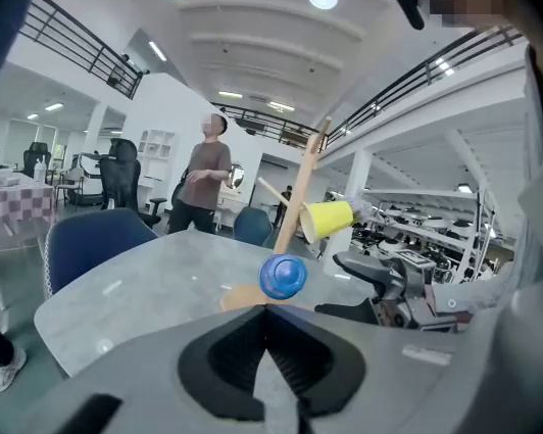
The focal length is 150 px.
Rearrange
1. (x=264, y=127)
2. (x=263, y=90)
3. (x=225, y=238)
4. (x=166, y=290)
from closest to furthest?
(x=166, y=290) → (x=225, y=238) → (x=264, y=127) → (x=263, y=90)

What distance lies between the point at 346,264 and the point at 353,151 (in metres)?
3.344

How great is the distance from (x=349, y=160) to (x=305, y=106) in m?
5.029

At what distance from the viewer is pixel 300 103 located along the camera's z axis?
6.460m

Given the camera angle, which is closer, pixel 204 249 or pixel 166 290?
pixel 166 290

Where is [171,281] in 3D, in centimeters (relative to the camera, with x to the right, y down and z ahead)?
(-21.2, 13.5, 27.4)

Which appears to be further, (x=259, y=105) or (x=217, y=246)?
(x=259, y=105)

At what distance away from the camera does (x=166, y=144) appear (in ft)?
9.484

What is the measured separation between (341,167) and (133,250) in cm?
469.3

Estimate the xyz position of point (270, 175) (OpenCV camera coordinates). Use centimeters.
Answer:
(-1.0, -151.6, 550.6)

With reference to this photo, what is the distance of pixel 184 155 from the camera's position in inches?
121.34

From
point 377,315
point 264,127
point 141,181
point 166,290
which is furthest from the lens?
point 264,127

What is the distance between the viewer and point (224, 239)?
2.127 feet

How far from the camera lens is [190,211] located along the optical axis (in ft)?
4.345

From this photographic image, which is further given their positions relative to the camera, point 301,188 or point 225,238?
point 225,238

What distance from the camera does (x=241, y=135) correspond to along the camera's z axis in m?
3.272

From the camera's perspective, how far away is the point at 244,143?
10.849 ft

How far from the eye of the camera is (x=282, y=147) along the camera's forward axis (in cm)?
465.5

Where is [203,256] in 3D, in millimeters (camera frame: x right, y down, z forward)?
(-207, 120, 434)

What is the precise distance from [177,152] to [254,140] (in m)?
1.788

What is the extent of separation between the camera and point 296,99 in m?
6.257

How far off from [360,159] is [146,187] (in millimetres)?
4412

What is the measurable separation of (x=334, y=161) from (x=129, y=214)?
13.835ft
